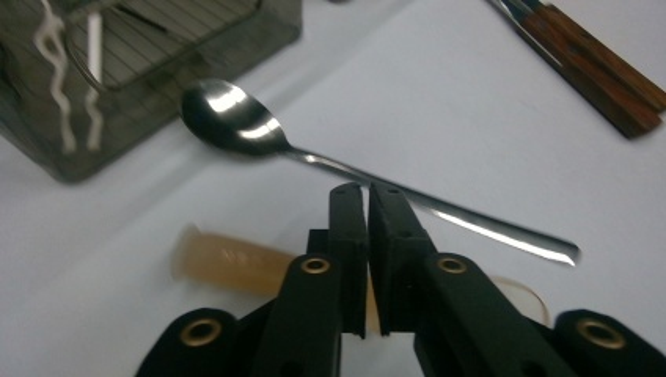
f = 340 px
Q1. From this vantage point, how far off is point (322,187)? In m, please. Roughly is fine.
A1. 0.15

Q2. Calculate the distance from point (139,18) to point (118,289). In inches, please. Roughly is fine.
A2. 7

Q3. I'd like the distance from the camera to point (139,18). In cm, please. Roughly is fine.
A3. 21

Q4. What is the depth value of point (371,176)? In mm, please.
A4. 159

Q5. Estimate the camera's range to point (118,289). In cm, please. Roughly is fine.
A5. 13

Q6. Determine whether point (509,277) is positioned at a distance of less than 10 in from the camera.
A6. yes

